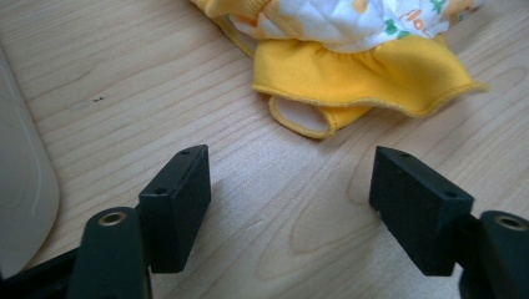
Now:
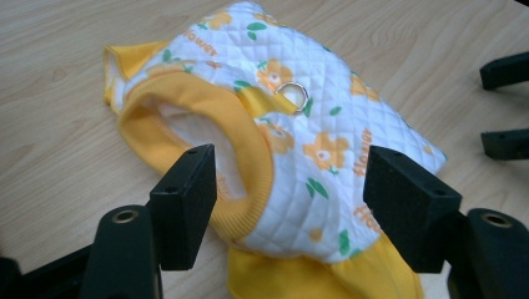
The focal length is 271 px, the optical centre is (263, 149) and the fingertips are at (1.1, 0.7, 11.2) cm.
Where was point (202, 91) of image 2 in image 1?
out of view
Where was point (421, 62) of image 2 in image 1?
out of view
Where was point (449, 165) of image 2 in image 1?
[503, 8]
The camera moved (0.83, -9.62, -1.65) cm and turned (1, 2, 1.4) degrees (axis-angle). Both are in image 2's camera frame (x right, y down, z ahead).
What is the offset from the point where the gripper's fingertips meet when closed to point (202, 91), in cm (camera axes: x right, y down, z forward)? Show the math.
Match in image 1: out of view, so can't triangulate
Depth by eye ~ 15.6 cm
Right of the camera = (x - centre x) * depth / focal length = (202 - 263) * 15.6 / 271 = -3.5 cm
Down from the camera = (y - centre y) * depth / focal length = (91 - 149) * 15.6 / 271 = -3.3 cm
Offset = (right, down, depth) - fingertips = (-3.5, -3.3, 15.6) - (1.1, 0.7, 11.2) = (-4.6, -4.0, 4.4) cm
Between the fingers? no
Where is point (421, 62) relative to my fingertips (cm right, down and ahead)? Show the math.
Match in image 1: out of view, so can't triangulate
Depth by eye ~ 23.7 cm
Right of the camera = (x - centre x) * depth / focal length = (421 - 263) * 23.7 / 271 = 13.8 cm
Down from the camera = (y - centre y) * depth / focal length = (62 - 149) * 23.7 / 271 = -7.6 cm
Offset = (right, down, depth) - fingertips = (13.8, -7.6, 23.7) - (1.1, 0.7, 11.2) = (12.7, -8.3, 12.5) cm
Between the fingers? no
